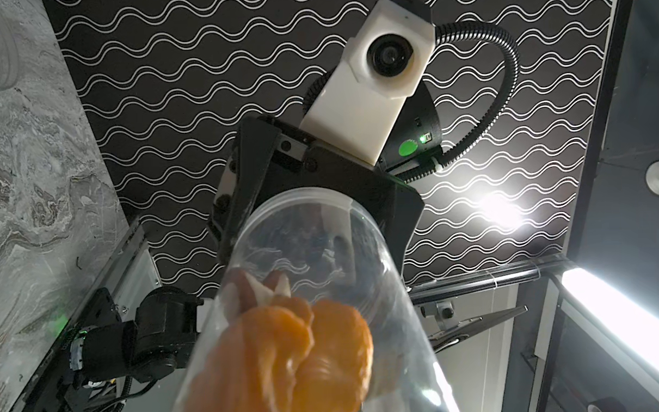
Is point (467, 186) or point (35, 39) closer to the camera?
point (35, 39)

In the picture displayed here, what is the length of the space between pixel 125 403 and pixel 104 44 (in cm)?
50.3

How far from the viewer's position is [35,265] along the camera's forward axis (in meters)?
0.40

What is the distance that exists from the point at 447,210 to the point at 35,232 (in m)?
0.69

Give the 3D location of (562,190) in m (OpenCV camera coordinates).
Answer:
(0.499, -0.029, 0.802)

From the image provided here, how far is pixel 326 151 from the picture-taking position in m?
0.18

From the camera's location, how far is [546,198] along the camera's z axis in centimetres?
80.3

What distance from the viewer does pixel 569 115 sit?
0.74 metres

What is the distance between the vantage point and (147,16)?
0.58 meters

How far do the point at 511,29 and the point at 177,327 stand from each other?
697 millimetres

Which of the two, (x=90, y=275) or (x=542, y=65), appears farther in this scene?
(x=542, y=65)

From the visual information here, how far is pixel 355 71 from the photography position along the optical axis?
0.19 meters

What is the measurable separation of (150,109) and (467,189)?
61.9cm

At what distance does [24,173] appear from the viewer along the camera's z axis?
0.41 m

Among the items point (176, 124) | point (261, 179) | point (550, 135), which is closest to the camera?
point (261, 179)

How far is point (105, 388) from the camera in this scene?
1.439ft

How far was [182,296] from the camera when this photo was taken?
1.453 ft

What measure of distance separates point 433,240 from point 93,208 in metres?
0.64

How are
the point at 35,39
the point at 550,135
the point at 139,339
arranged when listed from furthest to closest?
the point at 550,135, the point at 35,39, the point at 139,339

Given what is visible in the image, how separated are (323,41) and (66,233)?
0.47 metres

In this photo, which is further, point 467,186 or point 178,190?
point 467,186

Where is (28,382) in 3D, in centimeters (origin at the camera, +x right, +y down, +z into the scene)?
(-31.3, 17.2, 36.1)

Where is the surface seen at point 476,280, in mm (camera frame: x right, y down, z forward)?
(335, 159, 838)
